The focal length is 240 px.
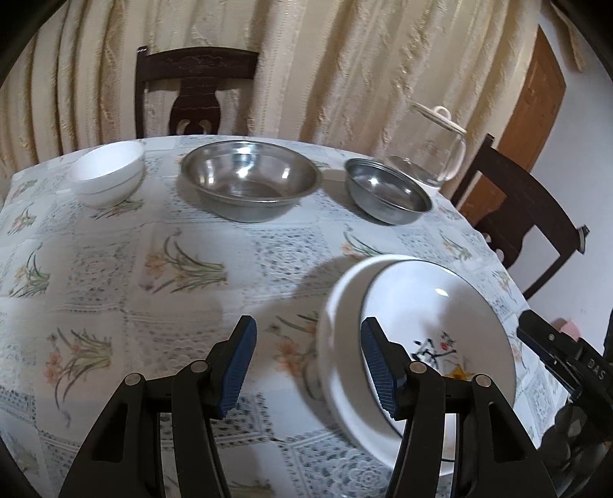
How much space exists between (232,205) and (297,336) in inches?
5.28

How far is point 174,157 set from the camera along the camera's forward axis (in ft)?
1.040

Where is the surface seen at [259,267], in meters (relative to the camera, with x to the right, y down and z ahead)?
(-0.044, 0.007, 0.217)

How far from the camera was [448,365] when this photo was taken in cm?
16.3

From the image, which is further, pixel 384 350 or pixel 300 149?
pixel 300 149

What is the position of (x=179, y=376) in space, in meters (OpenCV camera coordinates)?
(-0.045, 0.041, 0.066)

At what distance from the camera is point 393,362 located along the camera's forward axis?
7.9 cm

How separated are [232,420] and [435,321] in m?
0.191

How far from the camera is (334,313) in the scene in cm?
15.6

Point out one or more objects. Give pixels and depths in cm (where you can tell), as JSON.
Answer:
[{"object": "small white bowl", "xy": [105, 178]}, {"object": "smaller steel bowl", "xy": [387, 192], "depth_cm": 35.8}, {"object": "large steel bowl", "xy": [251, 184], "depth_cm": 29.2}]

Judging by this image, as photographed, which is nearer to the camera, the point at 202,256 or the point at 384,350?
the point at 384,350

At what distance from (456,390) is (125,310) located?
0.712ft

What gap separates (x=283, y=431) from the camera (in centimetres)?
12.4

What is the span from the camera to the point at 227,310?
0.177 metres

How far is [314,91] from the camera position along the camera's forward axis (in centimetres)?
56.7

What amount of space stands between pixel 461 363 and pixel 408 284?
94 millimetres

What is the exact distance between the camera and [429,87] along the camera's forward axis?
605 mm

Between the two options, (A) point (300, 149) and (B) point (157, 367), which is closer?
(B) point (157, 367)
